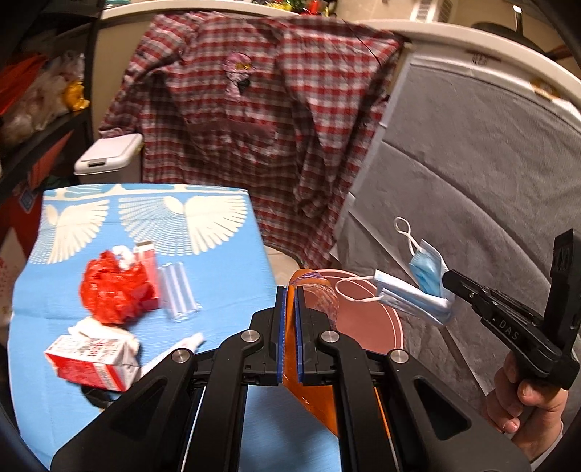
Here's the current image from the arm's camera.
the plaid shirt at pixel (254, 120) vs the white tube at pixel (190, 343) closest ... The white tube
camera-nearest of the blue table at pixel (225, 261) and the pink basin at pixel (366, 320) ... The blue table
direct distance the white lidded bin at pixel (109, 160)–the pink basin at pixel (366, 320) ... 77.0 centimetres
the spot at pixel (320, 175) or the crumpled red wrapper at pixel (116, 291) in front ... The crumpled red wrapper at pixel (116, 291)
more distant of the spot at pixel (419, 96) / the white lidded bin at pixel (109, 160) ... The white lidded bin at pixel (109, 160)
distance camera to the spot at pixel (459, 254) ... 28.6 centimetres
dist the plaid shirt at pixel (254, 120) to the blue table at pixel (225, 261) ... 43.1 centimetres
the spot at pixel (200, 102) camera range ... 55.8 centimetres
